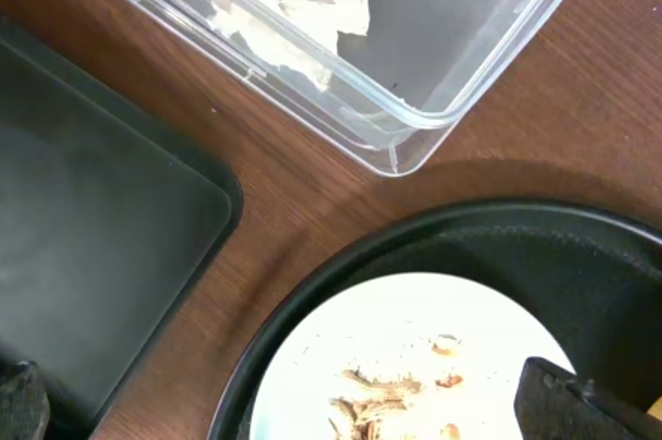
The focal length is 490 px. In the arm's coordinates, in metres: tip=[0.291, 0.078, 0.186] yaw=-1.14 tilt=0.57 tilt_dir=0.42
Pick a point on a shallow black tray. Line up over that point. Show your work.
Shallow black tray: at (2, 199)
Spot straight below the gripper: (281, 311)
Gap right in the image: about -0.167 m
Gap up in the image: about 0.063 m
Image right, in the arm's axes = (cos(yaw), sin(yaw)) = (cos(-1.14), sin(-1.14)) = (0.418, -0.909)
Image up, in the arm's axes = (-sin(yaw), cos(yaw)) = (0.909, 0.418)
Move = gap right * image right + gap up * image up = -0.167 * (0.418, -0.909) + 0.063 * (0.909, 0.418) = (-0.013, 0.178) m
New position = tip + move = (0.291, 0.078) + (-0.013, 0.178) = (0.278, 0.256) m
Length of the move = sqrt((-0.013)^2 + 0.178^2) = 0.178 m
Lined up before the move (within 0.02 m)? 0.178 >= 0.02, so no
